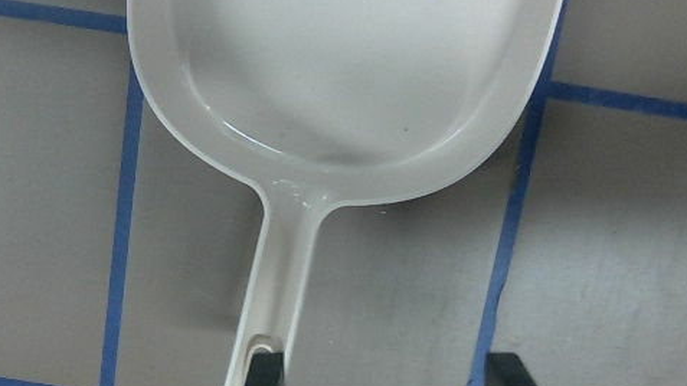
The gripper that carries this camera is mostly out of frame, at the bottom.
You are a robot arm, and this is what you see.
Input: State the distance between the gripper fingertips and the dustpan. Use millimeters. Leave out the unit.
Output: 272
